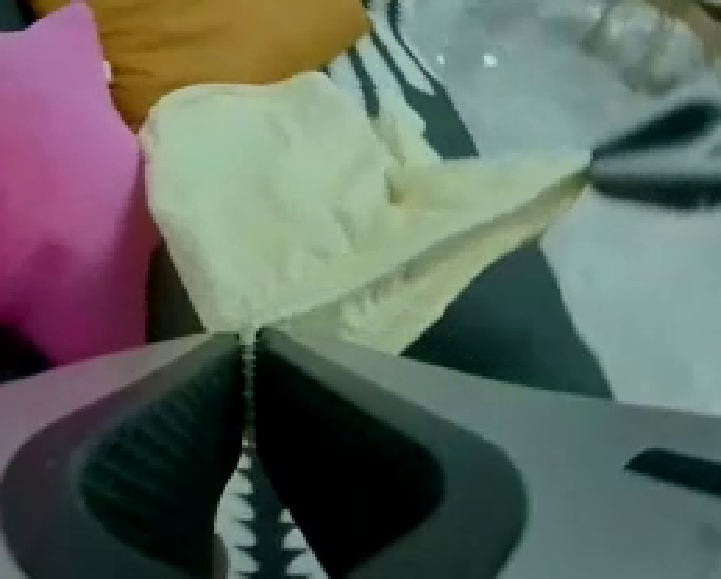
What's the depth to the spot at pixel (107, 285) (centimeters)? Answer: 29.3 cm
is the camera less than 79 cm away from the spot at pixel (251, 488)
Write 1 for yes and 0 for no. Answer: 1
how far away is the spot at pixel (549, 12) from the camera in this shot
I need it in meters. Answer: 2.179 m
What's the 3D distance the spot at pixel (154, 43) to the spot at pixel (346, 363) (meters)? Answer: 0.450 m
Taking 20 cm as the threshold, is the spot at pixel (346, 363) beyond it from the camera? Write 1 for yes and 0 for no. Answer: 0
